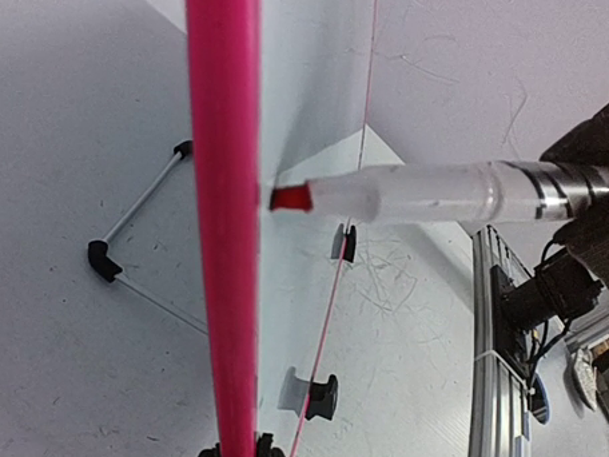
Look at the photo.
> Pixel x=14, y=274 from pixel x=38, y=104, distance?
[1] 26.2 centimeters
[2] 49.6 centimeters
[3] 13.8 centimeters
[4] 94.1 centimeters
[3]
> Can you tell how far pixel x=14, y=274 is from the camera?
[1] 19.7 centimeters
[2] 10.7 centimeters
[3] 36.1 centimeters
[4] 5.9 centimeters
[1]
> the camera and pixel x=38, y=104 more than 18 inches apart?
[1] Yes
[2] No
[2]
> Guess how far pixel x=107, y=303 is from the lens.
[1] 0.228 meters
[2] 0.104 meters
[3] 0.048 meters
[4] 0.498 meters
[1]
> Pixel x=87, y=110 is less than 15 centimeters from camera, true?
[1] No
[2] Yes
[1]
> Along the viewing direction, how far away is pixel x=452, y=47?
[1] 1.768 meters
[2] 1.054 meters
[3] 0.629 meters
[3]
